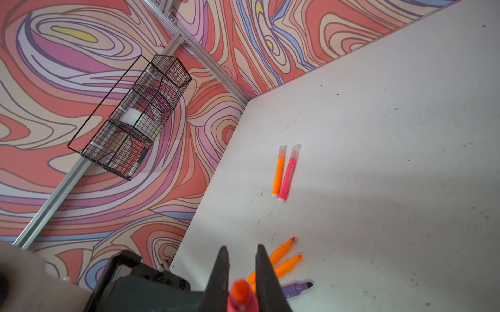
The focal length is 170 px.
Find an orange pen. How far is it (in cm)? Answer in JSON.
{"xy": [276, 185], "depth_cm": 41.4}
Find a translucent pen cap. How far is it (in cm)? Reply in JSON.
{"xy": [295, 148], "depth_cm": 43.8}
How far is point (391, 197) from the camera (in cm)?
25.2
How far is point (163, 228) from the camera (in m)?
0.647
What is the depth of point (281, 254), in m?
0.318
